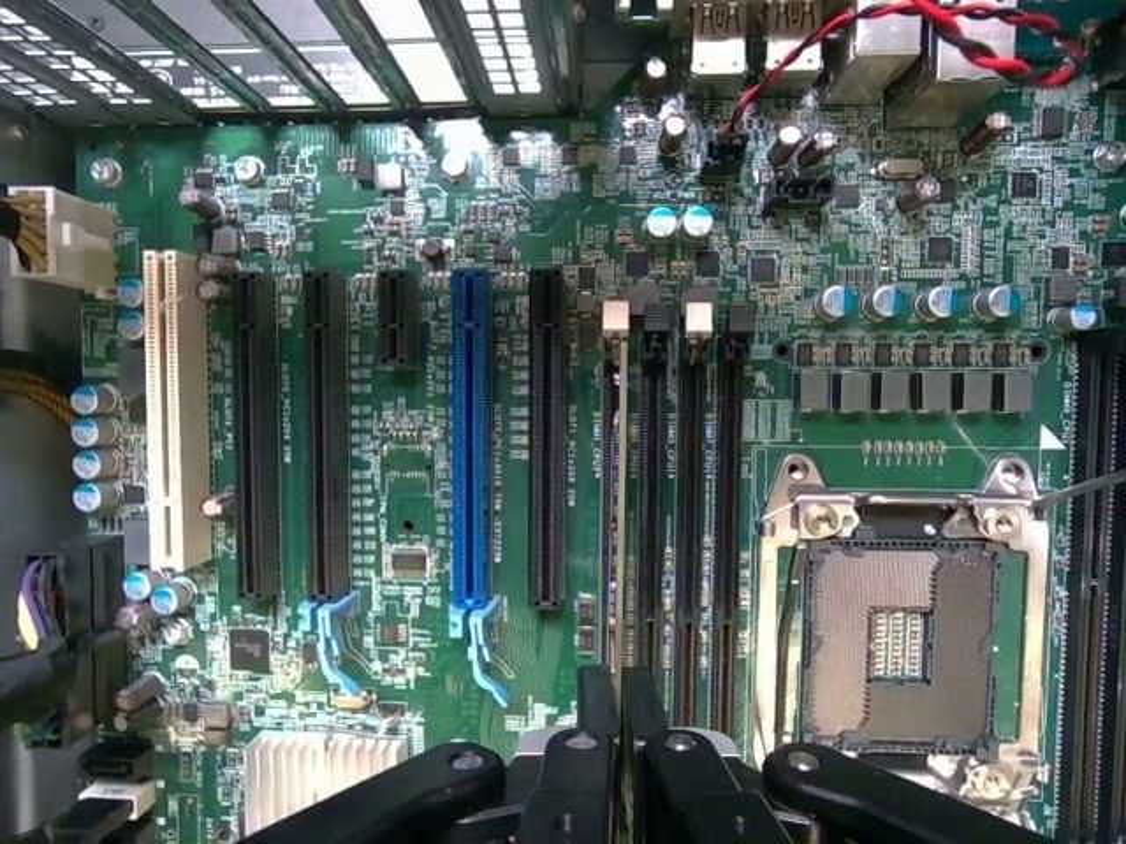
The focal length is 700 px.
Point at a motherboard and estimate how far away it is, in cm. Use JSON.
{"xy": [467, 412], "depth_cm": 18.5}
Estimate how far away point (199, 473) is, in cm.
19.2
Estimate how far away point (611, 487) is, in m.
0.190
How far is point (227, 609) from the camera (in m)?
0.201
